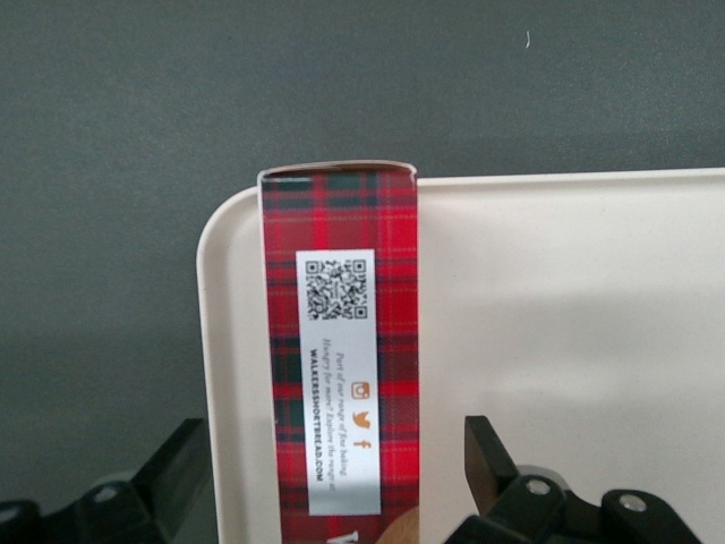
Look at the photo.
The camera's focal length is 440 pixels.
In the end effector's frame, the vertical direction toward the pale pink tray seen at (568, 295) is up.
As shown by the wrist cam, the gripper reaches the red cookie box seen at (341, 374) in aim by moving up.
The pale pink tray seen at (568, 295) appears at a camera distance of 19.9 cm.
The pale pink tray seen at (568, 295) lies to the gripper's right.
